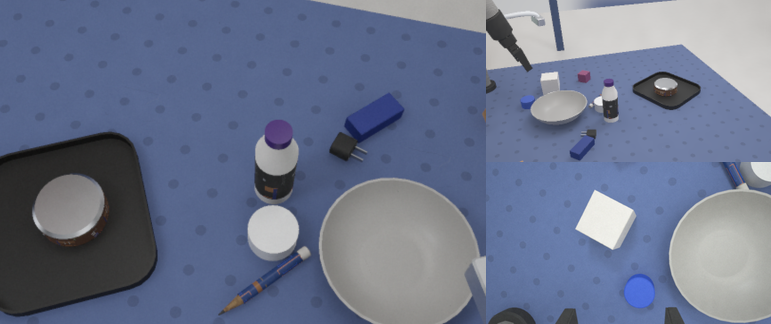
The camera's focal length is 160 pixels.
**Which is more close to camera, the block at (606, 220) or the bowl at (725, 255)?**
The block

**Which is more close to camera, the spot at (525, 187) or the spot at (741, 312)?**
The spot at (741, 312)

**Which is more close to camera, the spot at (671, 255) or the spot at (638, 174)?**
The spot at (671, 255)

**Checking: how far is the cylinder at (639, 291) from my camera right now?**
About 253 millimeters

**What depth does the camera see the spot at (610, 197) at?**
About 283 millimeters

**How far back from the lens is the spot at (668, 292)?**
About 276 millimeters

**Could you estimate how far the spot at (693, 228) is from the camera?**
About 254 millimeters

